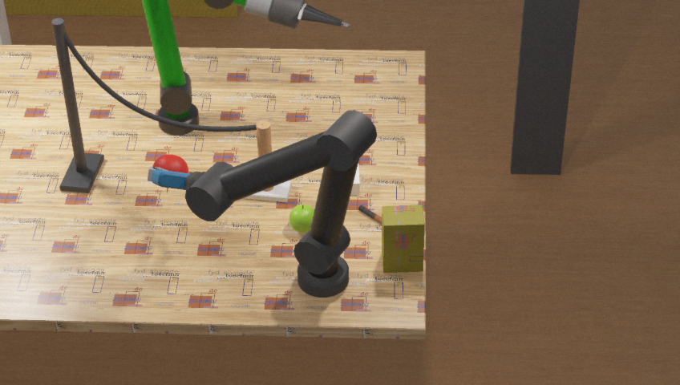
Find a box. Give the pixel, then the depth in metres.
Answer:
(402,238), 2.942 metres

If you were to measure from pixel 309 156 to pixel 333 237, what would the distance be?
0.747 feet

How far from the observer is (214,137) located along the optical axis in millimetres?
3346

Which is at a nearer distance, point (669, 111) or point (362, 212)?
point (362, 212)

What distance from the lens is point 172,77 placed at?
3.268 metres

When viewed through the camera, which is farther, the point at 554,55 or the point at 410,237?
the point at 554,55

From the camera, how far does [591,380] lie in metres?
3.970

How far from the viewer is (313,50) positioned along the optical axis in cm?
359.9

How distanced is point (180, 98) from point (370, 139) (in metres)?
0.722

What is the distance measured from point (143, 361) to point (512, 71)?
1739 millimetres

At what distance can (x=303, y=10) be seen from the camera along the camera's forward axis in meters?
3.216

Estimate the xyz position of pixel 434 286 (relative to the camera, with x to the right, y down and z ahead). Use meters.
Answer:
(0.270, 0.270, 4.251)

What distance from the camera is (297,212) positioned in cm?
306.7

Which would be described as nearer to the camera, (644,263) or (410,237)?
(410,237)

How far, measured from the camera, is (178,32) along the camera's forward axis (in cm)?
524.6

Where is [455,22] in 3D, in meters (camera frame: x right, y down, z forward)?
(0.409, -0.603, 5.271)

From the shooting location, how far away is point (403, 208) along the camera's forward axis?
2958 mm

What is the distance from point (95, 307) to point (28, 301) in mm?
138
